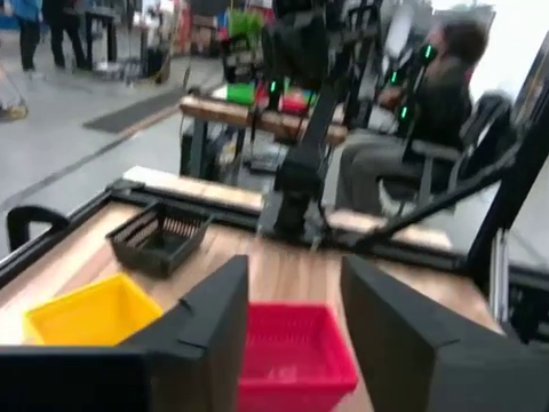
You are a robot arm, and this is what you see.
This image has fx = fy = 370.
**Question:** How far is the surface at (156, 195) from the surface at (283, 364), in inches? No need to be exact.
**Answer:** Going straight from the surface at (156, 195) to the surface at (283, 364) covers 19 inches.

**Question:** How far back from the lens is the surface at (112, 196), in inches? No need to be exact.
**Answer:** The surface at (112, 196) is at a depth of 29 inches.

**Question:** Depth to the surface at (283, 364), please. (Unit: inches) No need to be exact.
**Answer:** Relative to the camera, the surface at (283, 364) sits at a depth of 18 inches.

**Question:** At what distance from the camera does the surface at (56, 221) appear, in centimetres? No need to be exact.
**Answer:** The distance from the camera to the surface at (56, 221) is 60 centimetres.

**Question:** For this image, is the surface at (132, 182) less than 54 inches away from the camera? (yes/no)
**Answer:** yes

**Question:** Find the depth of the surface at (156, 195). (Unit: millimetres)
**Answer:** In camera coordinates, the surface at (156, 195) has a depth of 779 millimetres.

